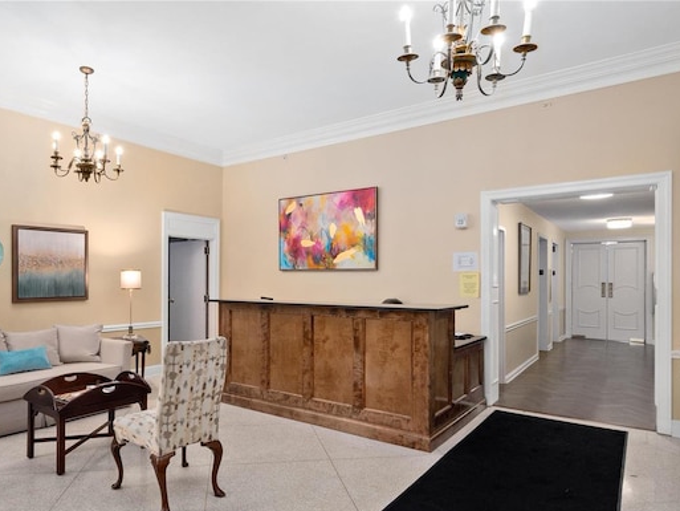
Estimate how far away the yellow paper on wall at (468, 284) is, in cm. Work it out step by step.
Opposite edges: (470, 271), (470, 298)
Real size ≈ 29.2 cm
Apparent size = 298 − 271 = 27 px
Focal length ≈ 470 px
Distance = focal length × real size ÷ apparent size = 470 × 29.2 ÷ 27 = 508.3 cm
